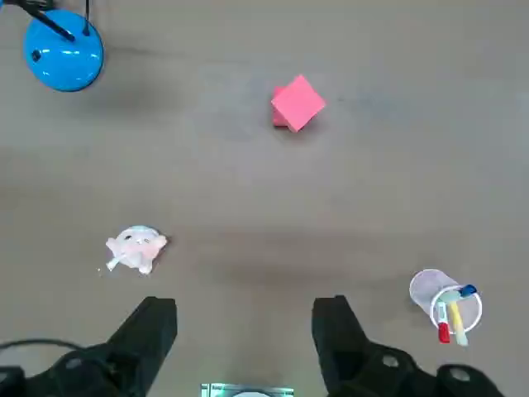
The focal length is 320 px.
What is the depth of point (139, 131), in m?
0.607
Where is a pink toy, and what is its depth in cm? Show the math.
Position in the image: (135, 248)
Edge pixels: (107, 246), (160, 251)
Size in the image = √((160 - 107)² + (251 - 246)²) = 53 px
Actual size ≈ 9.1 cm
Distance = focal length × actual size / size in the image = 320 × 9.1 / 53 = 54.9 cm
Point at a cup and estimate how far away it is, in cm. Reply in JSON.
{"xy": [446, 303], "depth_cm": 53.7}
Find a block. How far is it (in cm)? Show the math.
Position in the image: (297, 103)
Edge pixels: (283, 87), (310, 119)
Size in the image = √((310 - 283)² + (119 - 87)²) = 42 px
Actual size ≈ 6.2 cm
Distance = focal length × actual size / size in the image = 320 × 6.2 / 42 = 47.2 cm
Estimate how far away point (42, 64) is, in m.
0.573
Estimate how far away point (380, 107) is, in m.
0.596
